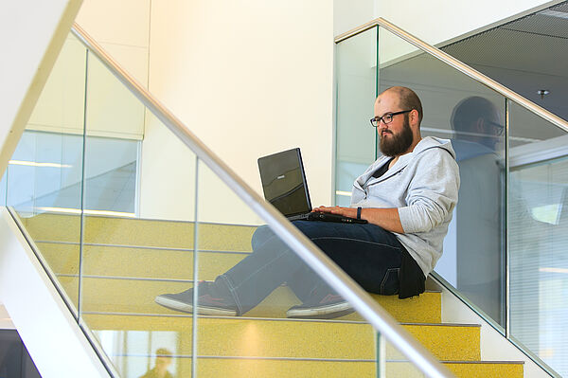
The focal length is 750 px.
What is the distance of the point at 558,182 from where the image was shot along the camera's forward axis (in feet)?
9.93

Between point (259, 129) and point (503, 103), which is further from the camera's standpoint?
point (259, 129)

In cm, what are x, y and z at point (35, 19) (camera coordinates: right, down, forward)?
(-78, -53, 236)

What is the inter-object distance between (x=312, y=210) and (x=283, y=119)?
188 centimetres

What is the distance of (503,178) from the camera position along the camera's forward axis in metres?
3.17

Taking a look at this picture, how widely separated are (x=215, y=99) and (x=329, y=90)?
1083mm

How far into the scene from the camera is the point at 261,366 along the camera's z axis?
62.6 inches

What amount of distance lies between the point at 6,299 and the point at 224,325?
1.54 meters

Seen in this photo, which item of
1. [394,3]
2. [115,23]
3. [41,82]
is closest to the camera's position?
[41,82]

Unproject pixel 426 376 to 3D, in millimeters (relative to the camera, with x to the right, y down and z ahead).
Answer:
(219, 288, 1151)

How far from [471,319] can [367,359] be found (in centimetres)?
196

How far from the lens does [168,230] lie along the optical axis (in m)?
2.05

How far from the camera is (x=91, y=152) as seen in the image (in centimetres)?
254

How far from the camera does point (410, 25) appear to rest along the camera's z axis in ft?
15.6

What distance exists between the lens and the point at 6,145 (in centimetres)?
277

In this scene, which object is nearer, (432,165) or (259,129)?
(432,165)

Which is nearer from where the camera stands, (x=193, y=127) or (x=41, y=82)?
(x=41, y=82)

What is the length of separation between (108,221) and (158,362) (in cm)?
53

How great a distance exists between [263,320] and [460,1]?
10.8 ft

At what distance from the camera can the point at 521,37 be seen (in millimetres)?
4695

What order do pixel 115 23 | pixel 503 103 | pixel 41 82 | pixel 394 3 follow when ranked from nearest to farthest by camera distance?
pixel 41 82, pixel 503 103, pixel 394 3, pixel 115 23

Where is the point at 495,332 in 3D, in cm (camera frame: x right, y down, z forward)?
(87, 59, 307)

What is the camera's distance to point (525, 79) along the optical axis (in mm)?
5602
